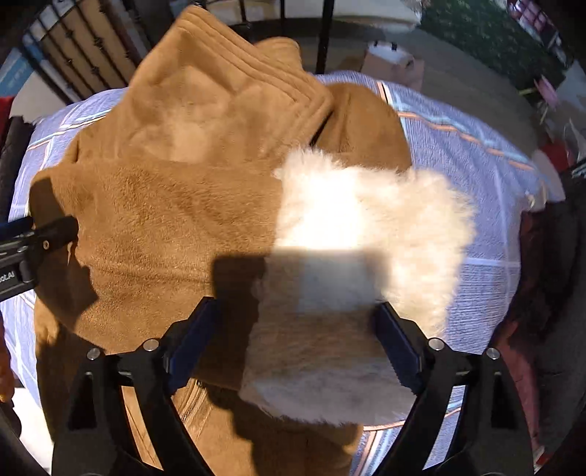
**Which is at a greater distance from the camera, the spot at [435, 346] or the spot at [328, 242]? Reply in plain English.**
Given the spot at [435, 346] and the spot at [328, 242], the farther one from the lens is the spot at [328, 242].

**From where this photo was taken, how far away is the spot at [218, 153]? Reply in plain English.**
The range from the camera to the spot at [218, 153] is 165 millimetres.

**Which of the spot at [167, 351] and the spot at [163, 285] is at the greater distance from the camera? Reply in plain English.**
Of the spot at [167, 351] and the spot at [163, 285], the camera is farther from the spot at [163, 285].

